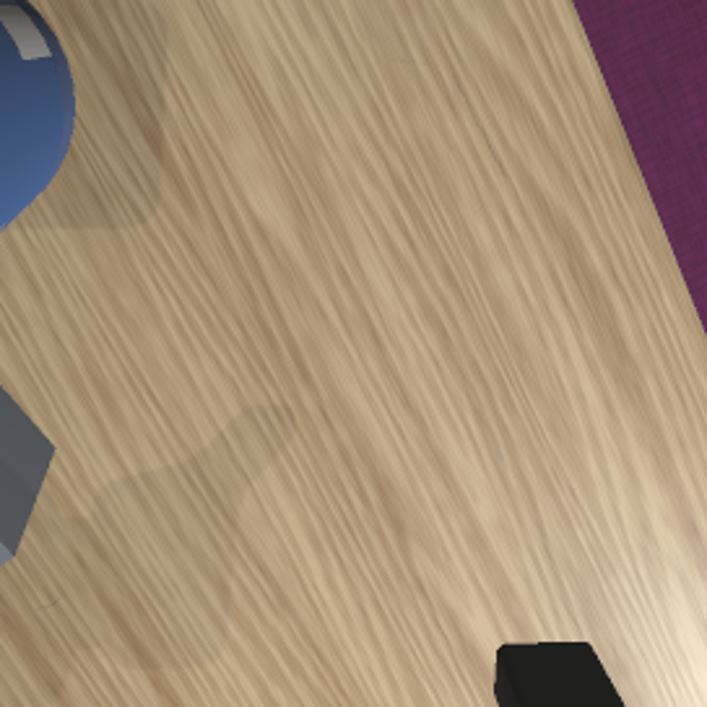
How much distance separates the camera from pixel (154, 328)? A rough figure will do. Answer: Looks like 0.20 m.
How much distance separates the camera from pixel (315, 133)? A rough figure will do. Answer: Looks like 0.19 m.
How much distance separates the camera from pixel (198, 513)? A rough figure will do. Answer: Looks like 0.21 m.
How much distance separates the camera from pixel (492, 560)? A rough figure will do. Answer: Looks like 0.23 m.
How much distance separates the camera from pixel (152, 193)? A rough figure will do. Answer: Looks like 0.19 m.
